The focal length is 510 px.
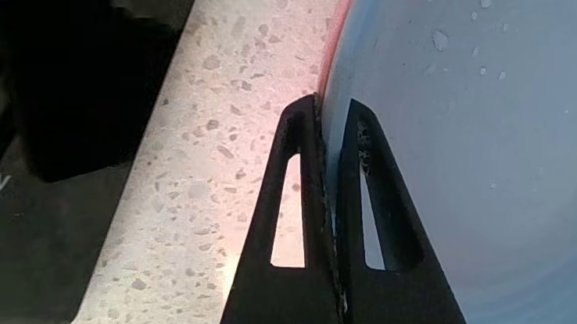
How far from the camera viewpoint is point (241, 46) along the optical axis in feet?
0.44

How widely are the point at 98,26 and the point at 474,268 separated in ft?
0.49

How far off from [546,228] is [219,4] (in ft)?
0.49

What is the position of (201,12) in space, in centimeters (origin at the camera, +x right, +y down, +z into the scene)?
(-2.2, -3.8, 12.7)

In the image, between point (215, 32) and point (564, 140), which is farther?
point (564, 140)

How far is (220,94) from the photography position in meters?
0.14

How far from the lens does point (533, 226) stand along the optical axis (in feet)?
0.63

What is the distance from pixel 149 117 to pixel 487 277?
5.29 inches

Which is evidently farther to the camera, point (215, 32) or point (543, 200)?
point (543, 200)

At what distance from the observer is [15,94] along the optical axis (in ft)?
0.38

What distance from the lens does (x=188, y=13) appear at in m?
0.12

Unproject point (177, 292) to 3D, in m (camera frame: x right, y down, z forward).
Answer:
(-0.035, 0.041, 0.161)

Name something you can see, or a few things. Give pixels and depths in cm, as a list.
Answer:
- grey-blue plate [551,83]: 16.8 cm

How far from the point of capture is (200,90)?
13.6cm

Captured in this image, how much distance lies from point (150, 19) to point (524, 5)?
0.359 ft

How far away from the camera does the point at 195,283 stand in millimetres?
162

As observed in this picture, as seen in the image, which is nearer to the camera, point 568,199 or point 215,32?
point 215,32

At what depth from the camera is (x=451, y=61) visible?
149mm
